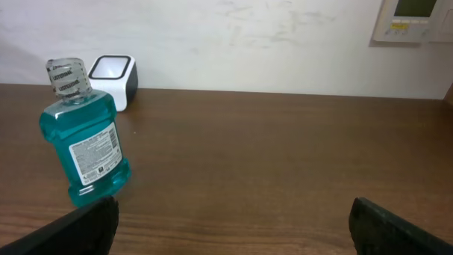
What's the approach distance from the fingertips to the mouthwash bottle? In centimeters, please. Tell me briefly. Around 15.1 cm forward.
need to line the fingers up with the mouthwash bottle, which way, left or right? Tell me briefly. Going by the photo, left.
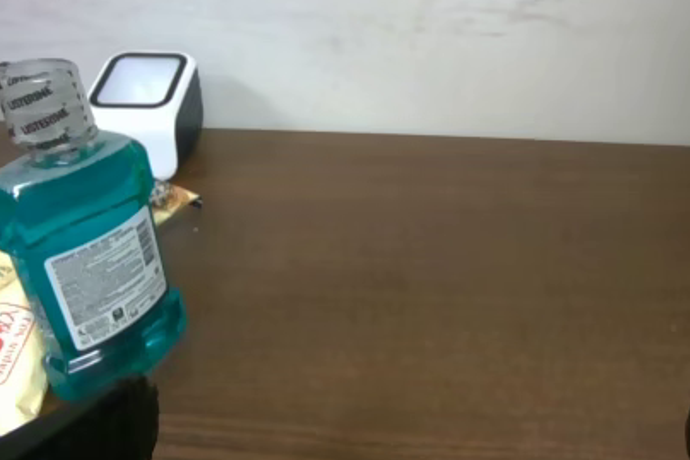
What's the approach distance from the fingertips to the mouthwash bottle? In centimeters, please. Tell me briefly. Around 15.1 cm forward.
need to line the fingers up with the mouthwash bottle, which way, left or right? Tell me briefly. Going by the photo, left.
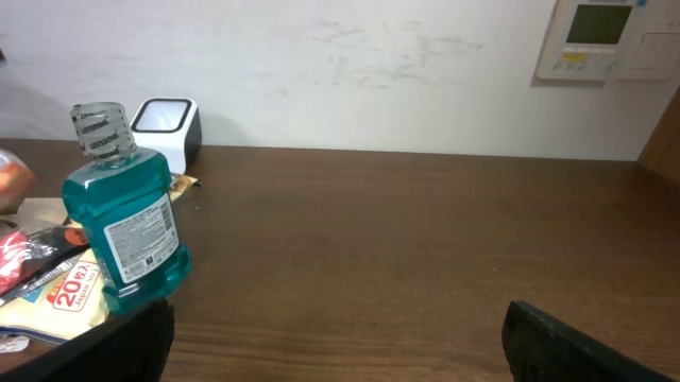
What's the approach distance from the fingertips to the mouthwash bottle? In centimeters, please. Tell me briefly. Around 15.1 cm forward.
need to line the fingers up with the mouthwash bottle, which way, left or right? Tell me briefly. Going by the photo, left.
